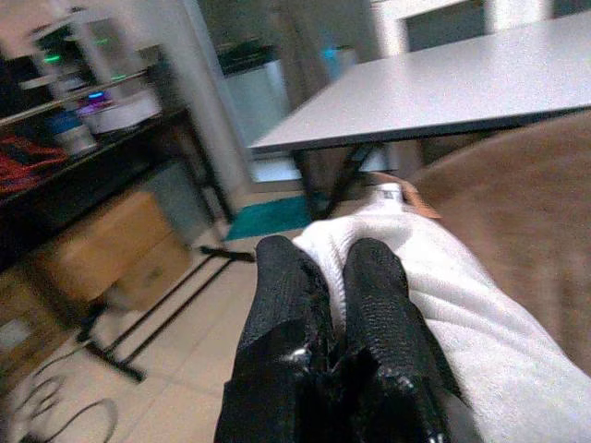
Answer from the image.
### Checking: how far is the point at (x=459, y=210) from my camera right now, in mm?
around 407 millimeters

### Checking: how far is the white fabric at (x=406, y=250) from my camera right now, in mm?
around 115 millimeters

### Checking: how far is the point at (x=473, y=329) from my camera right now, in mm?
around 88 millimeters

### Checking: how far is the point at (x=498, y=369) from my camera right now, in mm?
around 74 millimeters

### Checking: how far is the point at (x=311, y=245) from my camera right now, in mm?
around 92 millimeters

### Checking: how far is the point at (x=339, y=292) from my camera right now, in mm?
around 81 millimeters

